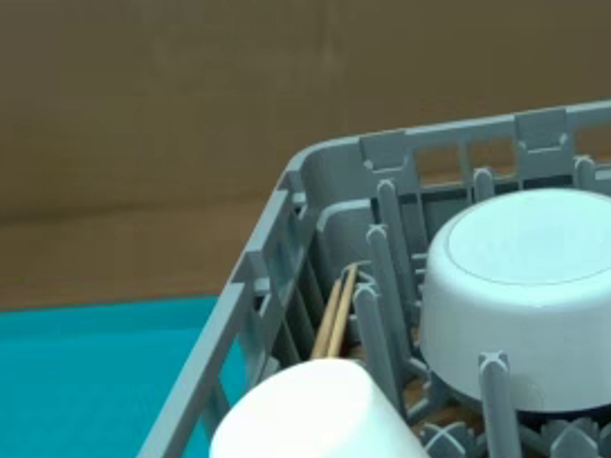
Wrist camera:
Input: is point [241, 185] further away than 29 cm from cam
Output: yes
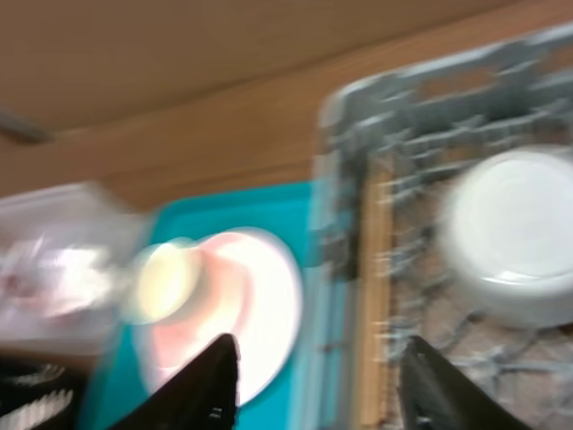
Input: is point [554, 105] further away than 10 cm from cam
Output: yes
